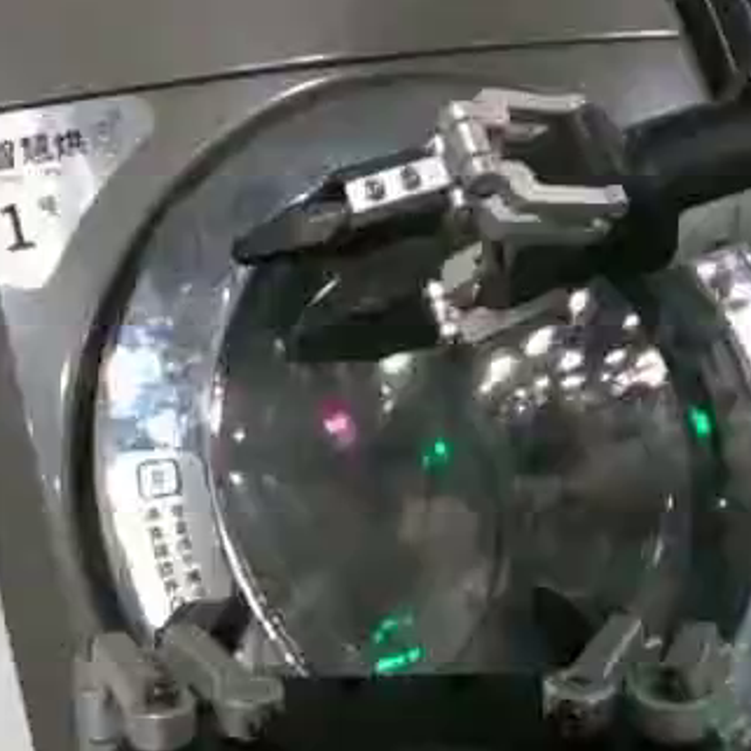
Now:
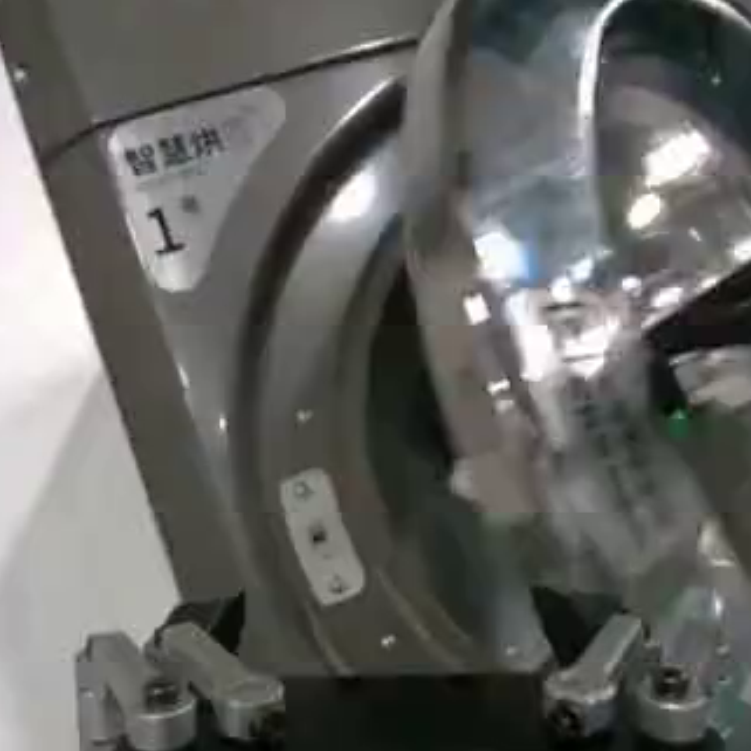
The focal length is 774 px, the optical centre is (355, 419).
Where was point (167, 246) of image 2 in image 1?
[18, 244]
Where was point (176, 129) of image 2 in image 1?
[40, 128]
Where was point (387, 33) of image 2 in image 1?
[271, 57]
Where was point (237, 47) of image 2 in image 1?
[112, 54]
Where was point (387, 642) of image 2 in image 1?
hidden
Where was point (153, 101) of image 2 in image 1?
[20, 98]
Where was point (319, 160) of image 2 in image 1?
[182, 175]
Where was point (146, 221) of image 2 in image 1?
out of view
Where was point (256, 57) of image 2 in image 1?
[130, 65]
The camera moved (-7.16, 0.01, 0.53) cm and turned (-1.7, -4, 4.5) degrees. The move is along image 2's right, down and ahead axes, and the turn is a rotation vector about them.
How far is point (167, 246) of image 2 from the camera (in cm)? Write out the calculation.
Match in image 1: (18, 244)
Lens distortion: small
Corrected for the turn = (18, 244) rotated by (1.7, 4, -4.5) degrees = (65, 249)
Parallax in x = 65 - 167 = -102 px
Pixels from centre = 65 - 355 = -290 px
Depth = (focal length * move right - pixels from centre * move ahead) / parallax = (774 * (-7.16) - (-290) * 0.53) / (-102) = (-5541.84 - (-153.7)) / (-102) = -5388.14 / (-102) = 52.8 cm
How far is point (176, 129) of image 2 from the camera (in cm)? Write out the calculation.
Match in image 1: (40, 128)
Lens distortion: small
Corrected for the turn = (40, 128) rotated by (1.7, 4, -4.5) degrees = (76, 133)
Parallax in x = 76 - 176 = -100 px
Pixels from centre = 76 - 355 = -279 px
Depth = (focal length * move right - pixels from centre * move ahead) / parallax = (774 * (-7.16) - (-279) * 0.53) / (-100) = (-5541.84 - (-147.87)) / (-100) = -5393.97 / (-100) = 53.9 cm
